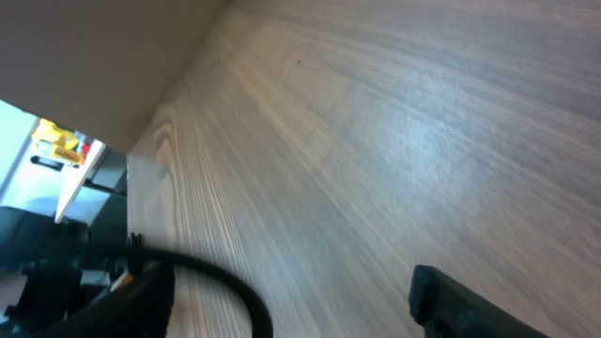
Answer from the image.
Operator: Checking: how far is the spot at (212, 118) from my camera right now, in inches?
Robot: The distance from the camera to the spot at (212, 118) is 22 inches.
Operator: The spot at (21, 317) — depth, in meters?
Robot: From where the picture was taken, the spot at (21, 317) is about 0.35 meters away.
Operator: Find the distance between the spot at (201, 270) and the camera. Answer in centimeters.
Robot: The z-distance from the camera to the spot at (201, 270) is 40 centimeters.
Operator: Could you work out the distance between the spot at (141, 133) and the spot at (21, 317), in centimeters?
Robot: The vector from the spot at (141, 133) to the spot at (21, 317) has a length of 59 centimeters.
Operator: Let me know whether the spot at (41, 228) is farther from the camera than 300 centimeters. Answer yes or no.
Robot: no
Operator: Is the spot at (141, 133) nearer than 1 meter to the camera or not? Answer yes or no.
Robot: yes
